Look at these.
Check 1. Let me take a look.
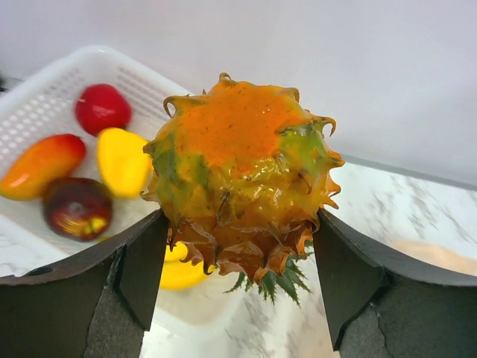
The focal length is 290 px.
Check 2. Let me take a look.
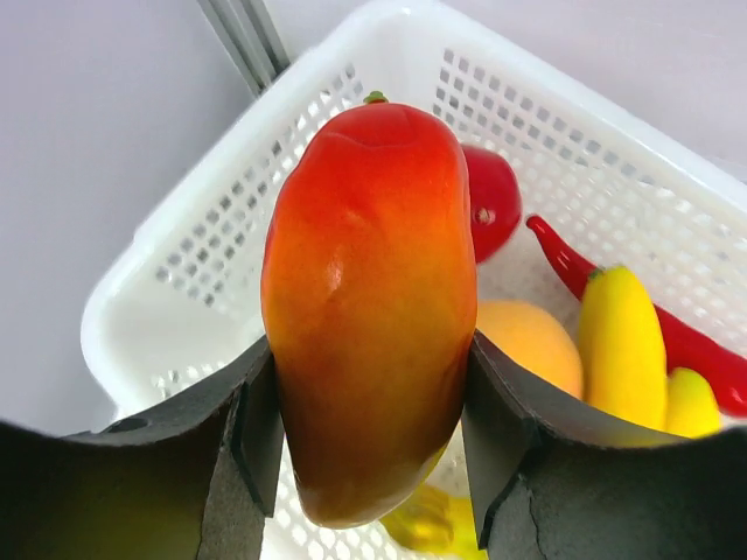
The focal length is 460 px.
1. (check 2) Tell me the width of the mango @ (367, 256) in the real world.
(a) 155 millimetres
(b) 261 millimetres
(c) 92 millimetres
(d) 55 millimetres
d
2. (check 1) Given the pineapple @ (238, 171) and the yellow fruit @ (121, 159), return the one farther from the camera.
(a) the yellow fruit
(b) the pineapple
a
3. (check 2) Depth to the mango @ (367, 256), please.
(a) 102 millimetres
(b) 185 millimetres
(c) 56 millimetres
a
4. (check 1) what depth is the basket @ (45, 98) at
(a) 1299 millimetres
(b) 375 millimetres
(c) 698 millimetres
b
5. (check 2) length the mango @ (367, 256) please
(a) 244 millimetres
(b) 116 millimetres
b
